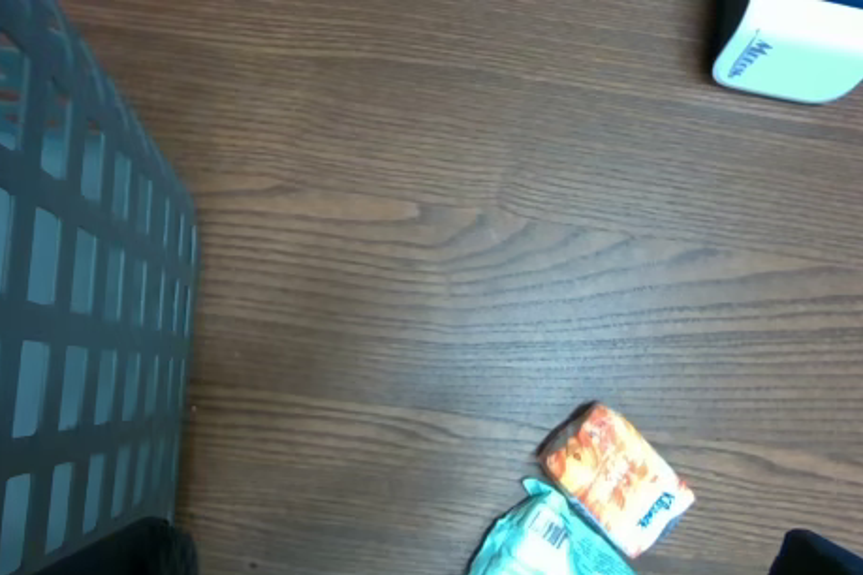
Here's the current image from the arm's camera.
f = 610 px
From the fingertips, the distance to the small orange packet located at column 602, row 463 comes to 25.5 cm.
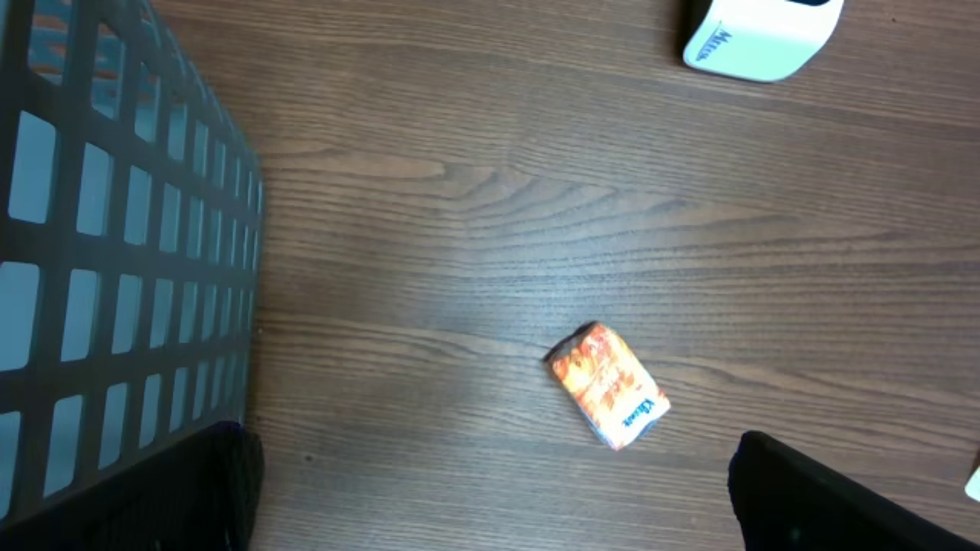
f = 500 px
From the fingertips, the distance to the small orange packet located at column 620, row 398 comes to 26.3 cm.
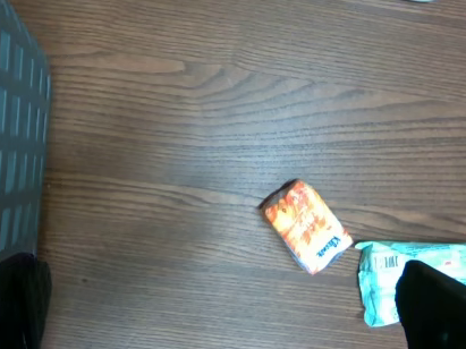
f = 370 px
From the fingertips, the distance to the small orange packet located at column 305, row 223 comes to 25.8 cm.
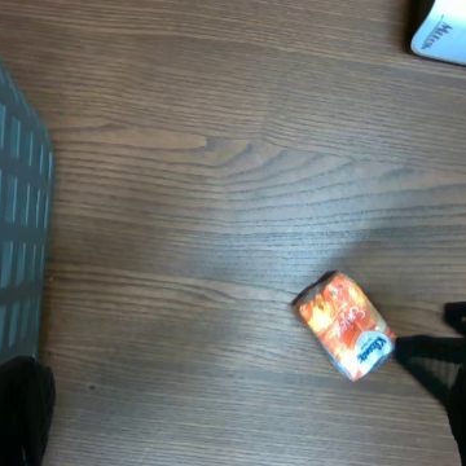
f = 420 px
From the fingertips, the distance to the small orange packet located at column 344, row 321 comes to 25.6 cm.
